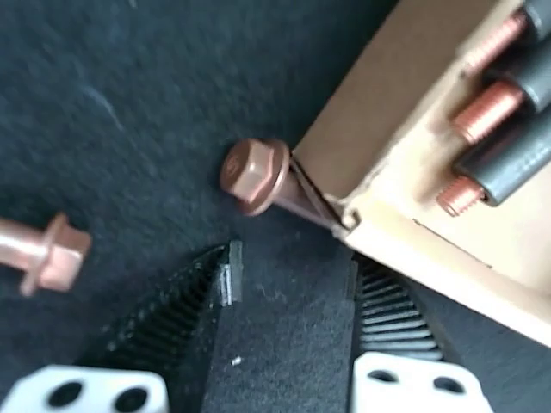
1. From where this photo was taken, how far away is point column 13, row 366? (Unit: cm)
Around 12.3 cm
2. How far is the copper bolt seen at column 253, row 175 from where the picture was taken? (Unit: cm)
Around 10.5 cm
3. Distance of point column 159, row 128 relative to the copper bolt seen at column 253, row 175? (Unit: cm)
Around 3.0 cm
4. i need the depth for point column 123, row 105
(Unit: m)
Around 0.104 m
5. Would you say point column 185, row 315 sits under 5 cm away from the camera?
No
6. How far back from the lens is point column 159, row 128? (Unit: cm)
Around 10.9 cm
